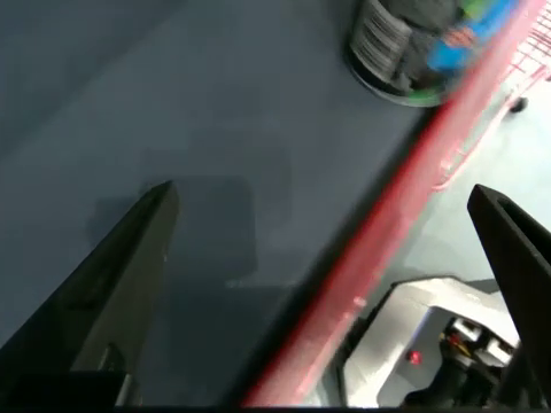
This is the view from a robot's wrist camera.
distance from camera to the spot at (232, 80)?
roughly 19.3 cm
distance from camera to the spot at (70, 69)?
roughly 19.5 cm
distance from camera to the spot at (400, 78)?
roughly 17.5 cm
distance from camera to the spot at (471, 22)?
roughly 14.0 cm
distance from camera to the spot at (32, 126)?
roughly 18.4 cm
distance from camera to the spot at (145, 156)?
roughly 17.9 cm
